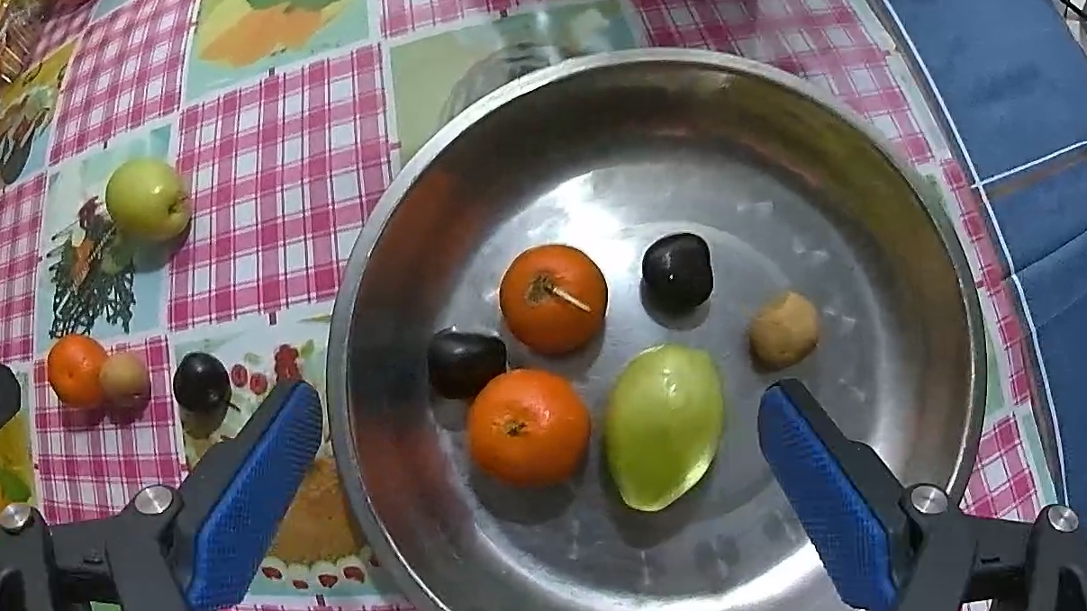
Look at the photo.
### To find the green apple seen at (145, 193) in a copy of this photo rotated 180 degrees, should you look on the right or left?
Right.

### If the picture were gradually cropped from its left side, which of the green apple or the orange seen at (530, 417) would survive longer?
The orange.

